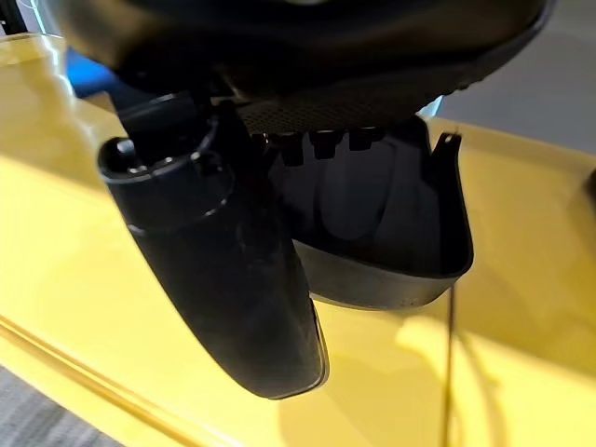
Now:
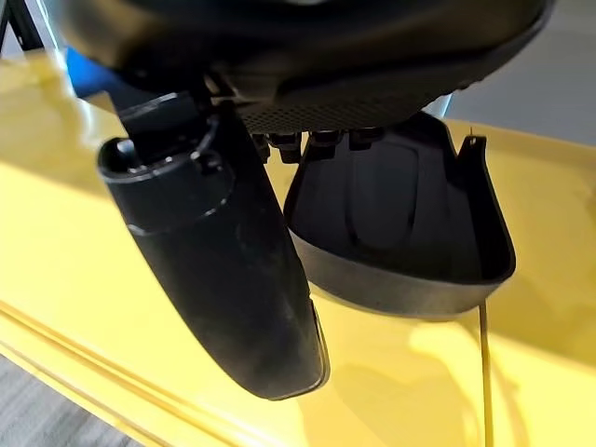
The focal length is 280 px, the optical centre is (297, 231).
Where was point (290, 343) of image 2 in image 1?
on the gripper
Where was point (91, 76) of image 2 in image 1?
on the gripper
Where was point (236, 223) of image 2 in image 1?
on the gripper
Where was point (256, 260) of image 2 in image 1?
on the gripper
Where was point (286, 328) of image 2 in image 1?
on the gripper
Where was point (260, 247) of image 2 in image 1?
on the gripper
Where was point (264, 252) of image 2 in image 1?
on the gripper
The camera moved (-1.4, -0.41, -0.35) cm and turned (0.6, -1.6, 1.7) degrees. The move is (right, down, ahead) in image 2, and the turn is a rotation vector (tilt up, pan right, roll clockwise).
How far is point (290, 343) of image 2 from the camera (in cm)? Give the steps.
In image 1: it moves with the camera, so can't triangulate
Depth ≈ 8.5 cm
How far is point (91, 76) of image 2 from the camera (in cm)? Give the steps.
In image 1: it moves with the camera, so can't triangulate
Depth ≈ 5.0 cm
